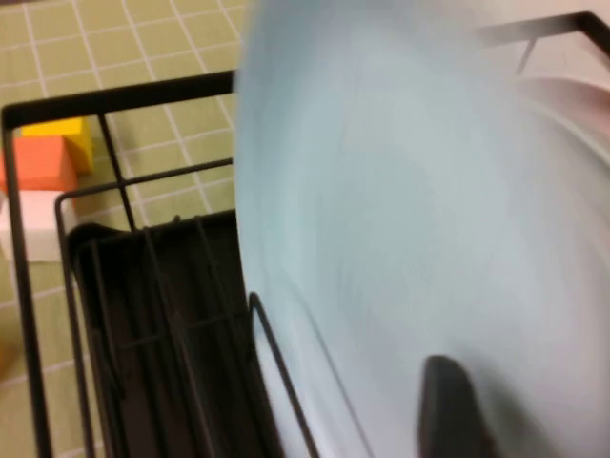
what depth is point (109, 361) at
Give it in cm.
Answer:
29.1
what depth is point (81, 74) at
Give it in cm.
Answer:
43.2
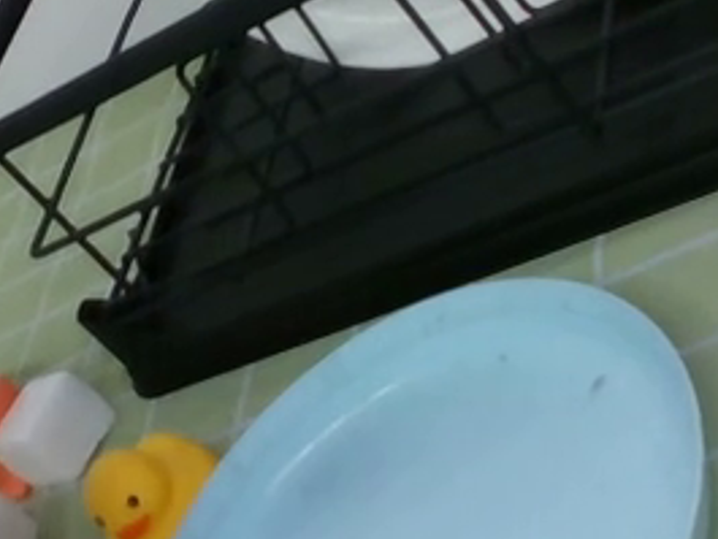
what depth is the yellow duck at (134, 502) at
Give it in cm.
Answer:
53.1
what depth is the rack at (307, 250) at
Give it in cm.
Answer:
58.3
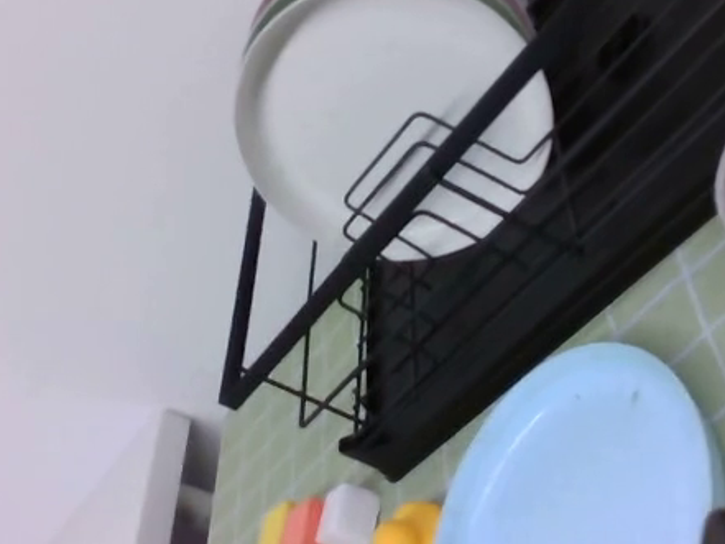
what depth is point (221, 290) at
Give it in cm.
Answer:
93.2
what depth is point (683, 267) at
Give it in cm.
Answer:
49.0
